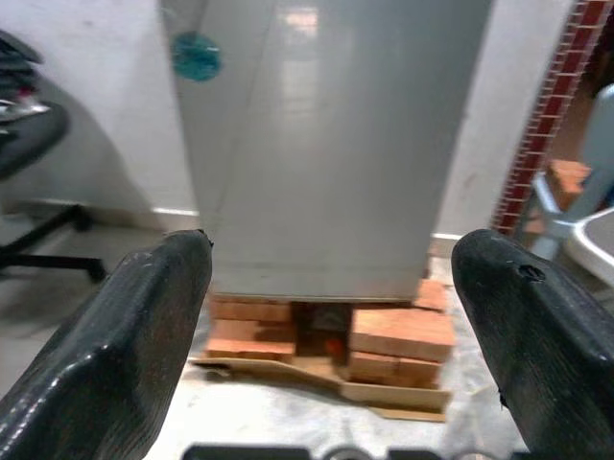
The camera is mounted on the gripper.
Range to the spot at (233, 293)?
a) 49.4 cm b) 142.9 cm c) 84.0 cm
c
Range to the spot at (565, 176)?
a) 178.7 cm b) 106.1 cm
b
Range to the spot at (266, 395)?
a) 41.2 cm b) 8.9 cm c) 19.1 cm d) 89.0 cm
d
